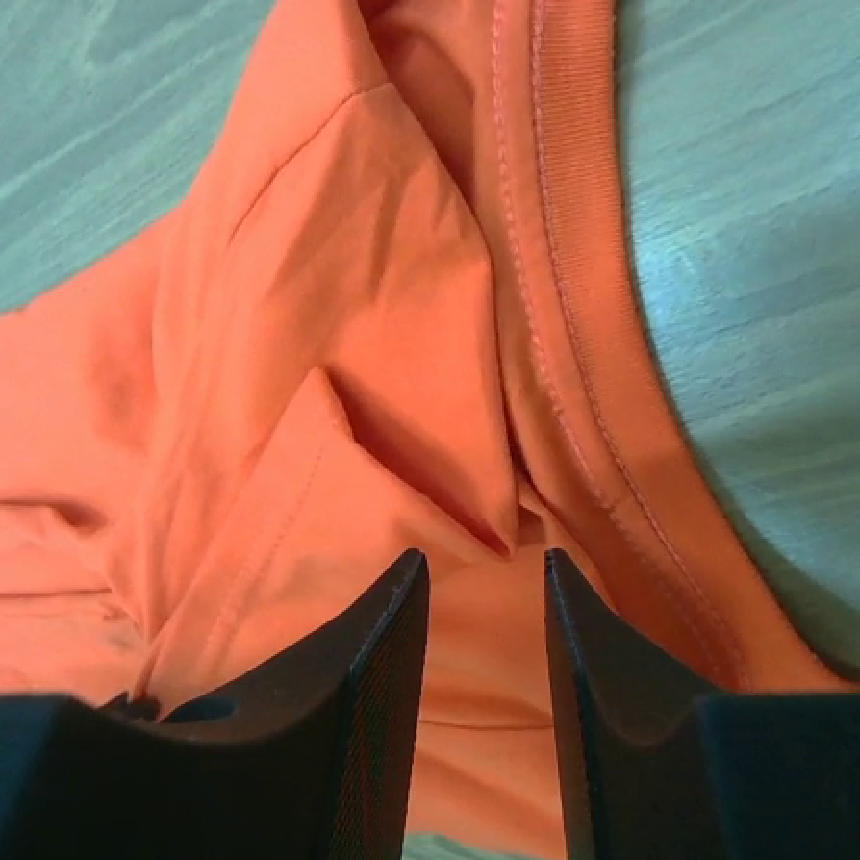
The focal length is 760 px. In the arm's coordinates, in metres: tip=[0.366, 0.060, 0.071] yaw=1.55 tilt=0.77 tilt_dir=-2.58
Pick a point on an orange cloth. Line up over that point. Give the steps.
Orange cloth: at (374, 347)
Where the gripper would land: (568, 508)
Offset right in the picture ≈ -0.052 m
Offset up in the picture ≈ 0.038 m
Picture right, in the arm's axes = (cos(yaw), sin(yaw)) = (cos(1.55), sin(1.55)) = (0.021, 1.000)
Picture up, in the arm's axes = (-sin(yaw), cos(yaw)) = (-1.000, 0.021)
Move = offset right × picture right + offset up × picture up = -0.052 × (0.021, 1.000) + 0.038 × (-1.000, 0.021) = (-0.039, -0.051) m
Target = tip + move = (0.366, 0.060) + (-0.039, -0.051) = (0.327, 0.009) m
Length of the move = √((-0.039)² + (-0.051)²) = 0.064 m
Lined up before the move (within 0.02 m)? 0.064 ≥ 0.02, so no
